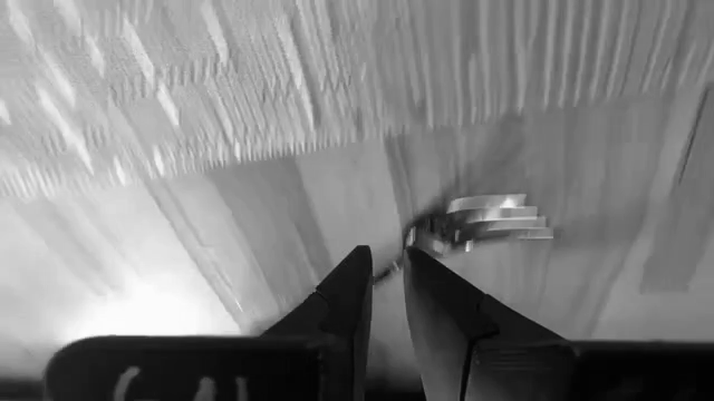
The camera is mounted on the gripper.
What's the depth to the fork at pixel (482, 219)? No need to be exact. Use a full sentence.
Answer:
Relative to the camera, the fork at pixel (482, 219) sits at a depth of 0.16 meters.
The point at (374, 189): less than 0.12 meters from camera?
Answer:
No
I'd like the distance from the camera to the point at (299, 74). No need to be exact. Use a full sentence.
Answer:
In this image, the depth of the point at (299, 74) is roughly 0.12 meters.
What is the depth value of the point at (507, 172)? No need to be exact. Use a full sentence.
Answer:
The camera is separated from the point at (507, 172) by 0.14 meters.
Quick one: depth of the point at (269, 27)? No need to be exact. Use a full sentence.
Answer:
Seen from the camera, the point at (269, 27) lies at a depth of 0.12 meters.
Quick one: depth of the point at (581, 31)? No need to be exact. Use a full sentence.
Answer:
Along the camera's viewing axis, the point at (581, 31) is 0.11 meters out.
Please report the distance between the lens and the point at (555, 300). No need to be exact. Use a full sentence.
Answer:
The scene depth at the point at (555, 300) is 0.18 meters.
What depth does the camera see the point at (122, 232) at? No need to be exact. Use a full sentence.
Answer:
The camera is separated from the point at (122, 232) by 0.19 meters.
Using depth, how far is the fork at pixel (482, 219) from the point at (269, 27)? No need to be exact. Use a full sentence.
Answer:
A straight line from the fork at pixel (482, 219) to the point at (269, 27) would be 0.11 meters long.
